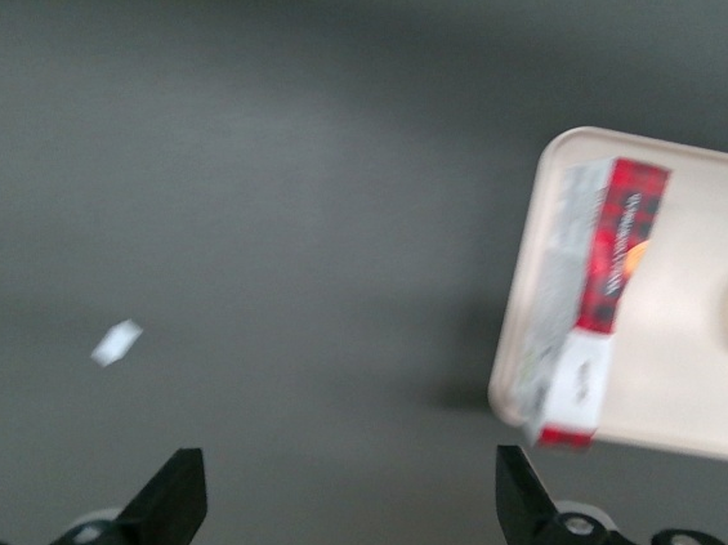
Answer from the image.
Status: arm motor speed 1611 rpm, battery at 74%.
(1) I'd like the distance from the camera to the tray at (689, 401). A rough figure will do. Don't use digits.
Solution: forty-five centimetres
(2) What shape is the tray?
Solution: The tray looks rectangular with rounded corners.
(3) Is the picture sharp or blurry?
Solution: Somewhat blurry
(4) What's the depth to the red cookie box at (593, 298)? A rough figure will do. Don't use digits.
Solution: thirty-four centimetres
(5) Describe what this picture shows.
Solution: A long red and white box with a plaid pattern rests on a pale tray on a dark grey surface, with a small white object to the left and two black gripper fingers at the bottom edge.
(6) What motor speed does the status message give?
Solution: 1611 rpm
